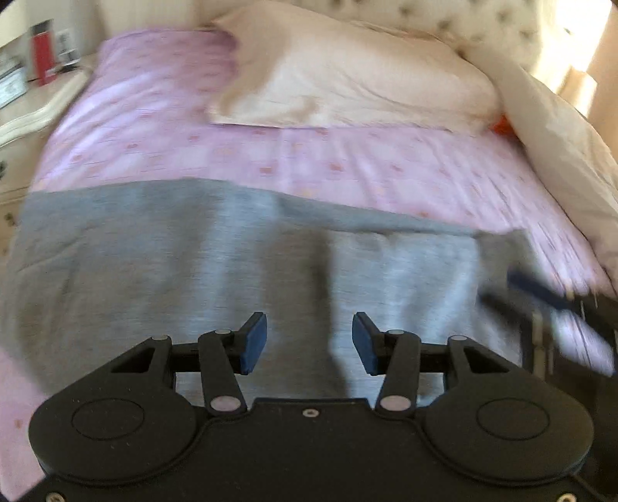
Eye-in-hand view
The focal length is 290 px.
Query: Please estimate how far point (205, 59) lies from point (118, 243). Measure in cm. A rough figure will do.
Result: 50 cm
Query: Please estimate how far point (186, 196) lies from point (192, 310). Measure in cm. A rough figure will do.
Result: 9 cm
Query: Please estimate how far point (255, 119) lies from point (163, 42). Measure in cm. A rough figure will do.
Result: 46 cm
